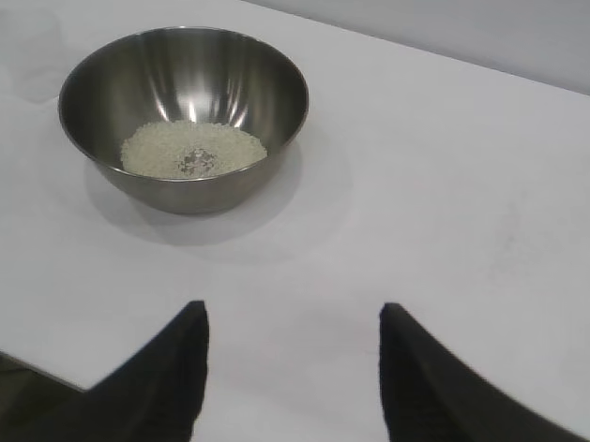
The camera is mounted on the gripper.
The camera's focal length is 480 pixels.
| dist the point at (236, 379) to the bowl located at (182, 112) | 11.4 in |
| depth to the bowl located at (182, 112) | 20.0 in |
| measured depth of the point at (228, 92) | 19.9 in |
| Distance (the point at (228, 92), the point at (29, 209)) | 8.7 in |
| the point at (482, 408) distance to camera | 3.0 in |
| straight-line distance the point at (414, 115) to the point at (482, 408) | 20.3 in |
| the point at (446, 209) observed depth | 18.4 in |
